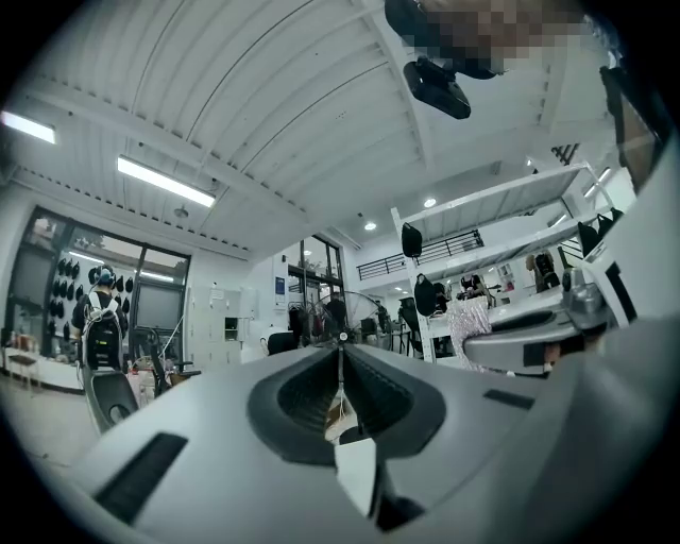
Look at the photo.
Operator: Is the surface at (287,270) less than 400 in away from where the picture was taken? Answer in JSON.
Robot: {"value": true}
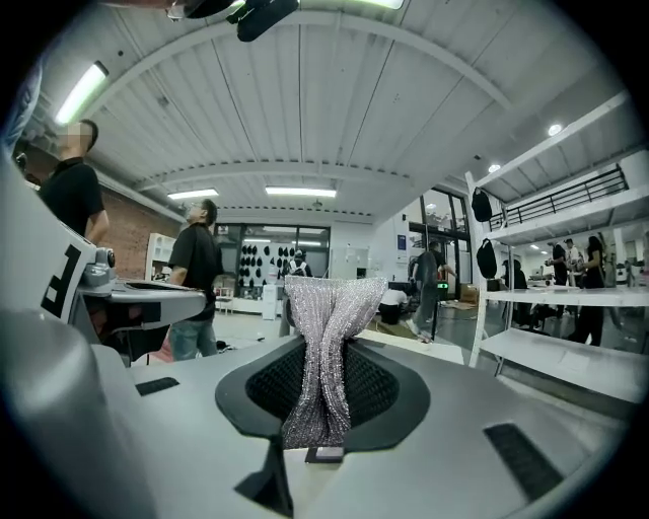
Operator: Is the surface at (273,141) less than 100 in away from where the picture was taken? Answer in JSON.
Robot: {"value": true}
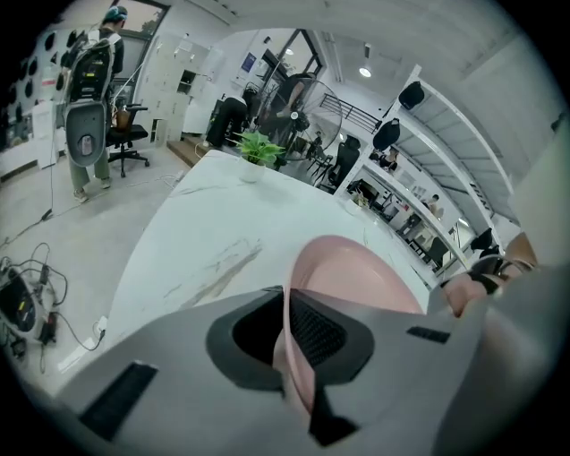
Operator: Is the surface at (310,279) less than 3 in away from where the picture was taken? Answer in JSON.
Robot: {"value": false}
